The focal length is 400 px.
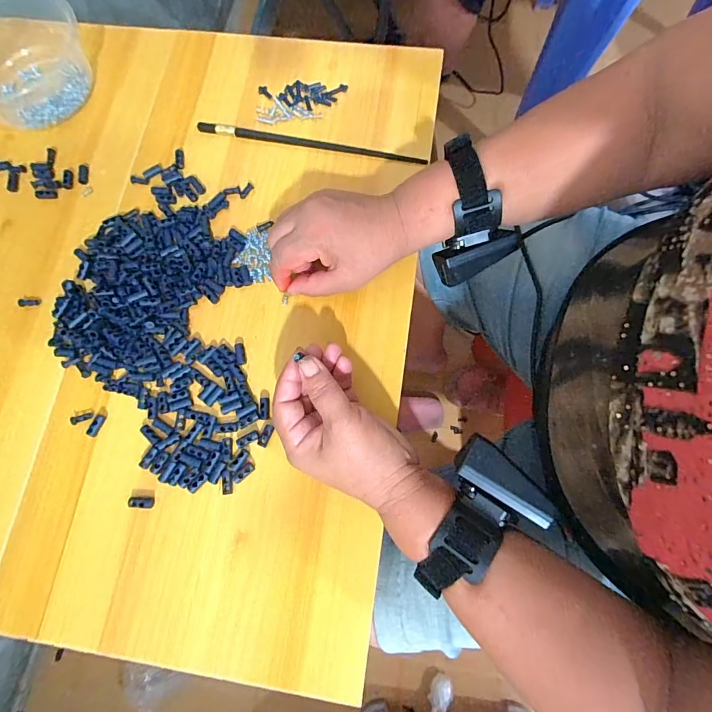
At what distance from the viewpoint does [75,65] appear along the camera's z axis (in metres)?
0.411

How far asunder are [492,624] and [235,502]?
196 millimetres

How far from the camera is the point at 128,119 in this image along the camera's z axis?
1.306 ft

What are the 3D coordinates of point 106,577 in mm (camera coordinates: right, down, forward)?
(-189, 167, 300)

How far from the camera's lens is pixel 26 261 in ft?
1.200

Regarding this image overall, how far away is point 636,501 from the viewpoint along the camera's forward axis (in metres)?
0.208

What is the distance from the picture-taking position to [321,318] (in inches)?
13.80

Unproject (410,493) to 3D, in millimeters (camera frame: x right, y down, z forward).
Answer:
(35, 89, 257)

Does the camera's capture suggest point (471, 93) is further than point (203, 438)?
Yes

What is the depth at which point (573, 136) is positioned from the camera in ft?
0.844

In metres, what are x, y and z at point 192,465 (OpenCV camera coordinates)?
(-0.129, 0.087, 0.313)

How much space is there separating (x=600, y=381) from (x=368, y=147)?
0.292m

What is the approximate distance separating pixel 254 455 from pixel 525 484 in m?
0.202

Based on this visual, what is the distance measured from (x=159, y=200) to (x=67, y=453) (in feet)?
0.780

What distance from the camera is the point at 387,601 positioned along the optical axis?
0.319 meters

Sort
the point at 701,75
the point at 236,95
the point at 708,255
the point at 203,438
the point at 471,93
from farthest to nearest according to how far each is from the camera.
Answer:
the point at 471,93, the point at 236,95, the point at 203,438, the point at 701,75, the point at 708,255

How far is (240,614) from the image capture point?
11.42 inches

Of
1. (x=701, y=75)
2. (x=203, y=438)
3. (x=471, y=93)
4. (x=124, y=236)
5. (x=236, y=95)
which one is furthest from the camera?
(x=471, y=93)

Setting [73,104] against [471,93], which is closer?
[73,104]

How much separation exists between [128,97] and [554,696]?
0.588 meters

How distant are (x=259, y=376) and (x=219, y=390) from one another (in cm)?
3.4

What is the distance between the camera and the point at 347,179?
1.241 ft
